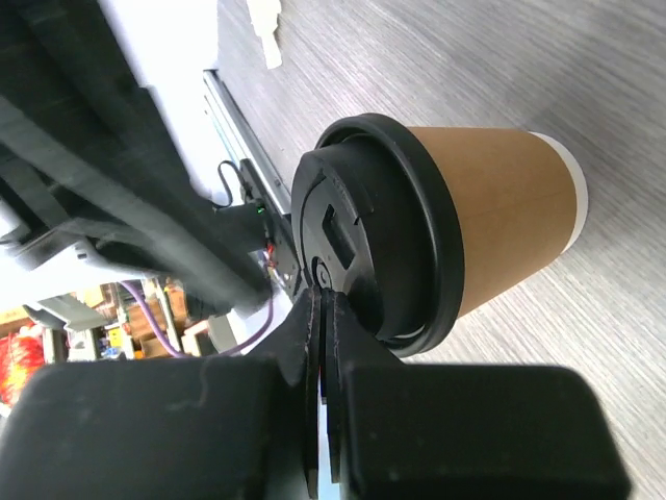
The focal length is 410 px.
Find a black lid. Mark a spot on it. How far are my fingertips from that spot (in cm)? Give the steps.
Where the fingertips would meet: pixel (326, 299), depth ~ 14.9 cm
Black lid: pixel (378, 236), depth ~ 11.5 cm
Forward = object depth - fingertip depth = 11.5 - 14.9 = -3.4 cm
Right of the fingertips ~ 1.5 cm
Down from the fingertips ~ -2.2 cm
Straight-line distance = sqrt(forward**2 + right**2 + down**2) = sqrt((-3.4)**2 + 1.5**2 + (-2.2)**2) = 4.3 cm
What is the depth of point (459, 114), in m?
0.213
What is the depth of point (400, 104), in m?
0.253
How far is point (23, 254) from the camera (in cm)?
15.8
